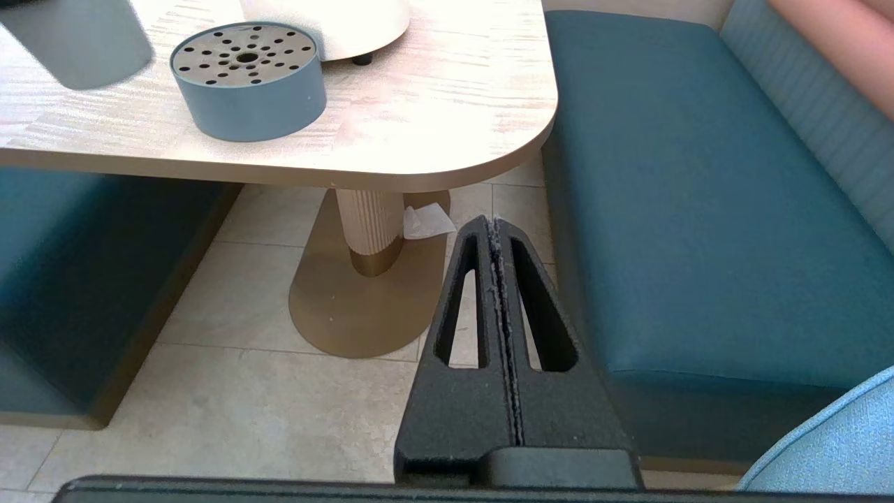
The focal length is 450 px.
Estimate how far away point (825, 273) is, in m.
0.673
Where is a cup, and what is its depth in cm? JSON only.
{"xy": [76, 42], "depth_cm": 26.0}
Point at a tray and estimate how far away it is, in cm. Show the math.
Location: (247, 81)
Endpoints: (182, 92), (321, 70)
Span in the image = √((321 − 182)² + (92 − 70)²) = 141 px
Actual span ≈ 11.1 cm
Depth = focal length × actual span ÷ span in the image = 450 × 11.1 ÷ 141 = 35.4 cm
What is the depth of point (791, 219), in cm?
73.3
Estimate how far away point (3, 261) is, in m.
0.669
